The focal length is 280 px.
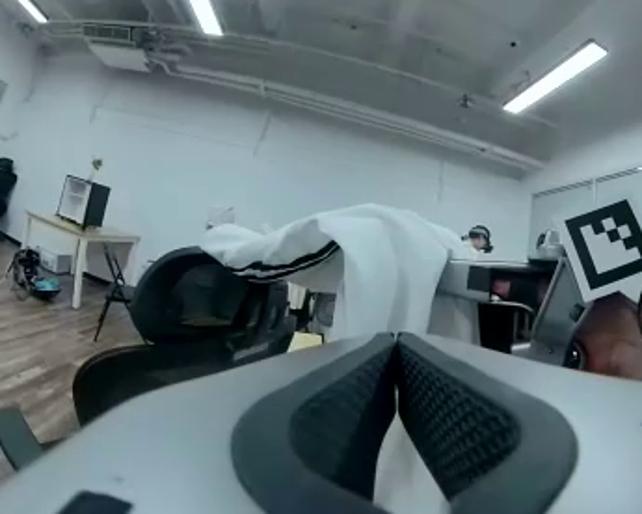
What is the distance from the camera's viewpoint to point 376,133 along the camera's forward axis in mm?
3678

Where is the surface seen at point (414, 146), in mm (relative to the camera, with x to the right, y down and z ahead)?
(1319, -1592, 3679)

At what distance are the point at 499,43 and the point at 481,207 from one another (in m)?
2.356

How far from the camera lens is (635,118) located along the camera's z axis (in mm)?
1641

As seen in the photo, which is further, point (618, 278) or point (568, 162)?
point (568, 162)

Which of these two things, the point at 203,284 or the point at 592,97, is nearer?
the point at 203,284

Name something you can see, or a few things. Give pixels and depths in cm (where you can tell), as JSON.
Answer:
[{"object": "garment", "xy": [360, 254]}, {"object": "chair", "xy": [181, 311], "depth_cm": 47.4}]

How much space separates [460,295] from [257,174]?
3766mm

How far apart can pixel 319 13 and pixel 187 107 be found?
2251mm

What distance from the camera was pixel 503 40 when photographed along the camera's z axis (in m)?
2.182

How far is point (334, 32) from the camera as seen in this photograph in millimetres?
3021

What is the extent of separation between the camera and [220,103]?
3.630 m

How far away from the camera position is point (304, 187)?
12.188 feet

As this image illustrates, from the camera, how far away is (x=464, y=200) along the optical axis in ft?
12.151

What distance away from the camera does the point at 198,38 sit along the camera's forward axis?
3.077 meters

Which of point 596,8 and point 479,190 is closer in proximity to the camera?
point 596,8

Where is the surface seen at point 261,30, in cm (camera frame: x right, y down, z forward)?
(-99.9, -304.8, 317.8)

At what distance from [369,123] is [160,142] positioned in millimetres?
2913
